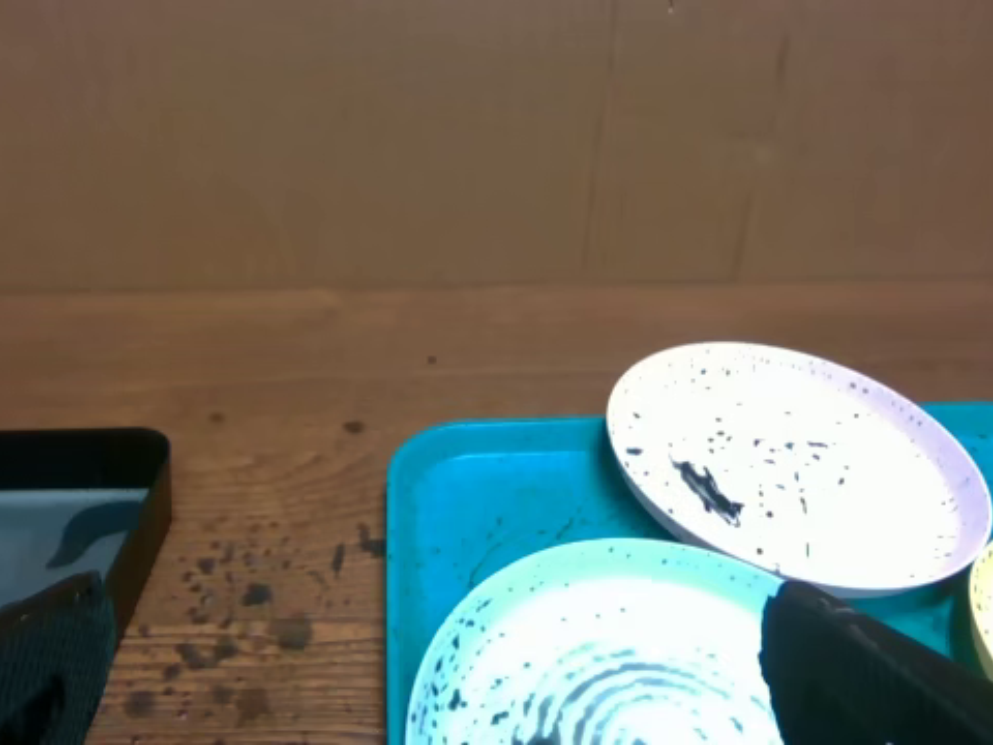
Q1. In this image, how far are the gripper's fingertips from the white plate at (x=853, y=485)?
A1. ~34.0 cm

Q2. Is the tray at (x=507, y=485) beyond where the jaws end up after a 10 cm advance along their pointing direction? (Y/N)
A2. Y

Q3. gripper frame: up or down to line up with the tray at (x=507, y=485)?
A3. down

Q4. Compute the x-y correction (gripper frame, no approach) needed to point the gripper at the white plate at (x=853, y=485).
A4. 22.0 cm right, then 13.6 cm down

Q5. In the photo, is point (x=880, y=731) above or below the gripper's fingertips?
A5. below

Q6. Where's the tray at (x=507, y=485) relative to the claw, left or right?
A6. right

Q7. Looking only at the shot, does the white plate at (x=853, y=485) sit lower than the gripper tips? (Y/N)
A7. N

